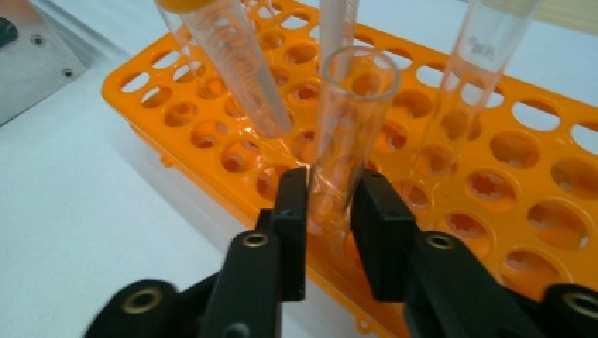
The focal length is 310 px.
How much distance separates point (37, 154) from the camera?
0.723ft

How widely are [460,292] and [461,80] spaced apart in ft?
0.23

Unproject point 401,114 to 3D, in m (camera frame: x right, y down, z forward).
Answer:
(0.046, -0.025, 0.139)

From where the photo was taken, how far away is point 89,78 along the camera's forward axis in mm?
261

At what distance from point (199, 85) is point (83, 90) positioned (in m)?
0.15

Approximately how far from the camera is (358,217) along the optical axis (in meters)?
0.09

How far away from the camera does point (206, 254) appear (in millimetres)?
163

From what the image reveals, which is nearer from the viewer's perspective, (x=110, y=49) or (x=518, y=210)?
(x=518, y=210)

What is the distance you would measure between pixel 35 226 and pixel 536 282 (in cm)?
25.5

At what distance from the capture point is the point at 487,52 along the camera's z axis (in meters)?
0.08

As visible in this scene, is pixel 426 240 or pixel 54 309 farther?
pixel 54 309

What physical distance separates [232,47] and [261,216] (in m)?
0.05

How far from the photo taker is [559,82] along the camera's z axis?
0.637 feet

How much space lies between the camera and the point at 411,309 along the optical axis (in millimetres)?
68

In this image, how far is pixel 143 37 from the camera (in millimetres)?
284

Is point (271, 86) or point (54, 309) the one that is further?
point (54, 309)

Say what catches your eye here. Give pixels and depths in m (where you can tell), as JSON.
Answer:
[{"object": "orange tube rack", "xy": [536, 183], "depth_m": 0.114}, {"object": "uncapped clear glass test tube", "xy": [349, 133]}, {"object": "orange-capped tube", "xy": [226, 64], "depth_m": 0.093}]

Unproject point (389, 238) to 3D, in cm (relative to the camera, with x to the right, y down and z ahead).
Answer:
(2.1, 1.6, 7.0)
